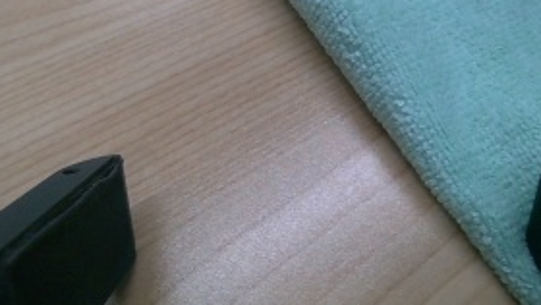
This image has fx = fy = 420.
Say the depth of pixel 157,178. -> 4.2 inches.
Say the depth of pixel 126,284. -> 3.7 inches.
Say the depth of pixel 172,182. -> 4.2 inches.
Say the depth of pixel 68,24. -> 5.1 inches.
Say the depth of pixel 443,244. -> 3.7 inches.
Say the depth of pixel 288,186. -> 4.1 inches.
